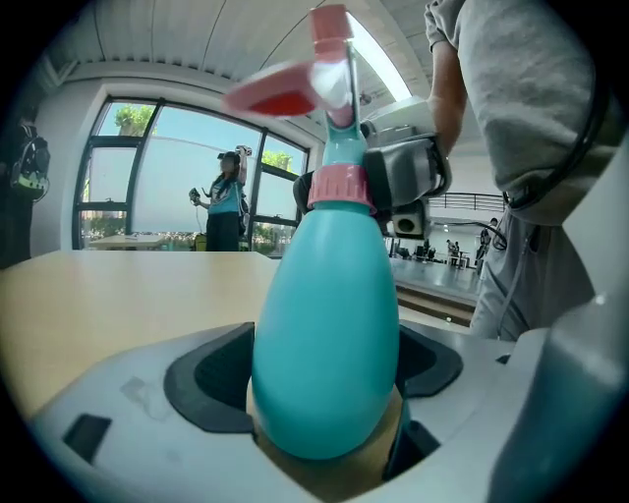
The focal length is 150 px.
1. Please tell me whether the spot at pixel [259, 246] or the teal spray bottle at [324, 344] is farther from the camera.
The spot at pixel [259, 246].
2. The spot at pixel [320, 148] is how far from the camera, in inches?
95.6 in.
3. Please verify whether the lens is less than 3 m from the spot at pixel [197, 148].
Yes.
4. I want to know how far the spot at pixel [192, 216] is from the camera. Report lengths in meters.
1.630 m.
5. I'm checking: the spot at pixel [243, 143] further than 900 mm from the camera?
Yes.
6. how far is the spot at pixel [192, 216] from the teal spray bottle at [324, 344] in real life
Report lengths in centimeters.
234.4 cm.
